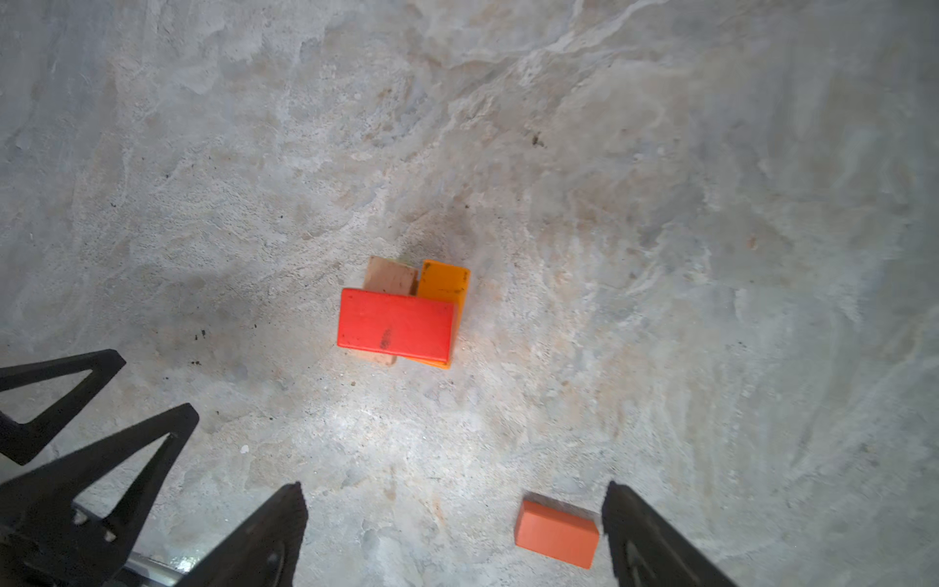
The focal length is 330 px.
how far is the red rectangular wooden block @ [392, 325] from the orange block @ [552, 532] in real life

Approx. 21.2 centimetres

From where this photo was taken, how far away is the orange block @ [552, 532]?

Approx. 26.0 centimetres

What size is the orange block @ [552, 532] along its longest edge?

Approx. 6.4 centimetres

